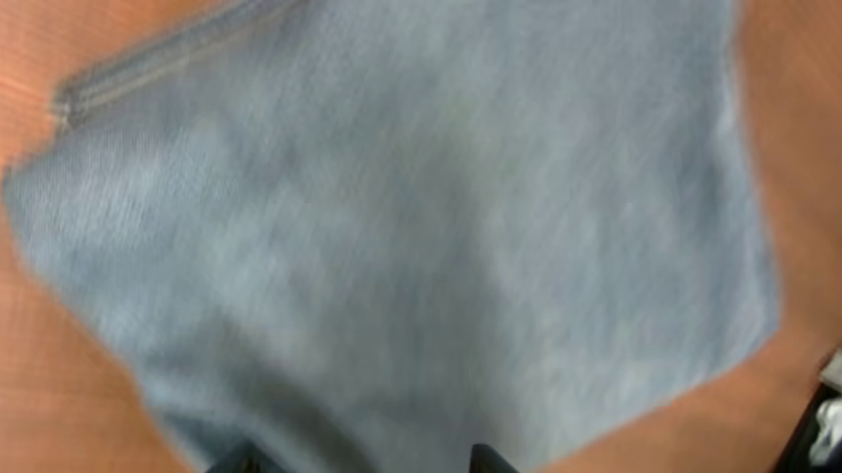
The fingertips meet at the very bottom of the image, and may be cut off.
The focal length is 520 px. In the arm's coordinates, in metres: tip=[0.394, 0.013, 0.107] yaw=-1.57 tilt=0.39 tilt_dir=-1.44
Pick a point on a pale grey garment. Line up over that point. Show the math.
Pale grey garment: at (383, 211)
Going straight down, the gripper lands at: (249, 260)
Gap right in the image ≈ 0.056 m
Gap up in the image ≈ 0.013 m
Image right, in the arm's axes = (cos(yaw), sin(yaw)) = (cos(-1.57), sin(-1.57)) = (0.001, -1.000)
Image up, in the arm's axes = (-sin(yaw), cos(yaw)) = (1.000, 0.001)
Move = gap right · image right + gap up · image up = 0.056 · (0.001, -1.000) + 0.013 · (1.000, 0.001) = (0.013, -0.056) m
New position = tip + move = (0.394, 0.013) + (0.013, -0.056) = (0.407, -0.043) m
Length of the move = √(0.013² + (-0.056)²) = 0.057 m
Lined up before moving (within 0.02 m)? 0.057 ≥ 0.02, so no
